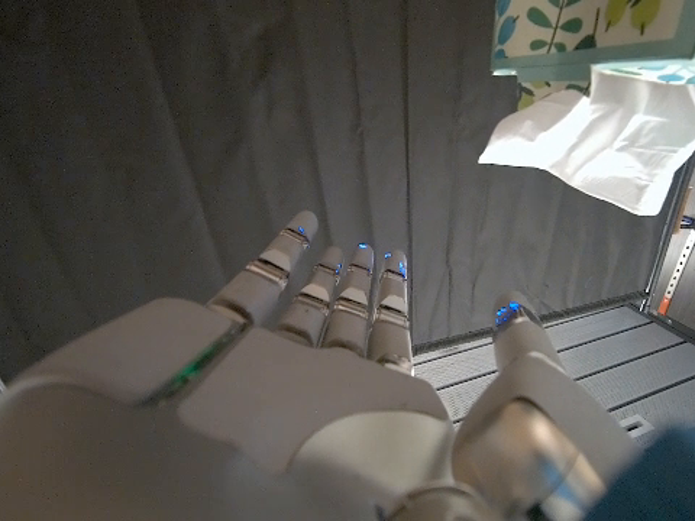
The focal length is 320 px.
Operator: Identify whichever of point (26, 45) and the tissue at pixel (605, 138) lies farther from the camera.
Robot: point (26, 45)
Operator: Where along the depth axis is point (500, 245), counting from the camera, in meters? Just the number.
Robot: 0.719
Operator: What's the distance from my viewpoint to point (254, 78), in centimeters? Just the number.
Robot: 53.7
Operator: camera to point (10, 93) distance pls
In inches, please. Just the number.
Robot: 19.9
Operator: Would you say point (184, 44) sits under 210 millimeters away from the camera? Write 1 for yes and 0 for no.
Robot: 0
